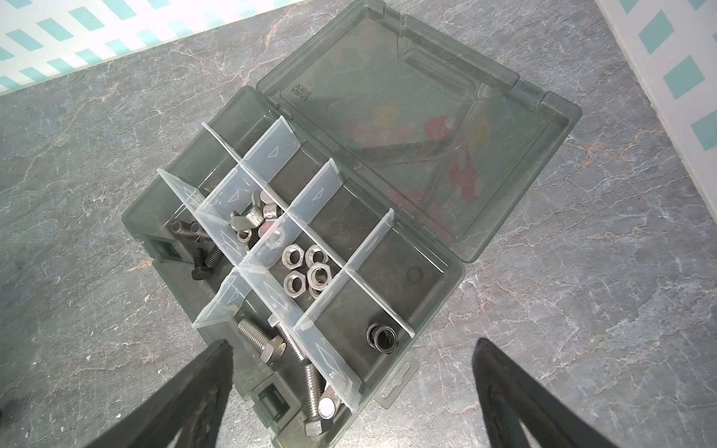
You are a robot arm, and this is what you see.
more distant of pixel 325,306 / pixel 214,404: Pixel 325,306.
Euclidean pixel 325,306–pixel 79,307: 12.5 in.
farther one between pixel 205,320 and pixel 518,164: Pixel 518,164.
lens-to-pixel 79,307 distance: 12.2 in.
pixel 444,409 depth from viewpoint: 8.7 in.
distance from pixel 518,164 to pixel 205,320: 13.3 in.
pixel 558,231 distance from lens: 9.5 in.
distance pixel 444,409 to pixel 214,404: 8.3 in.
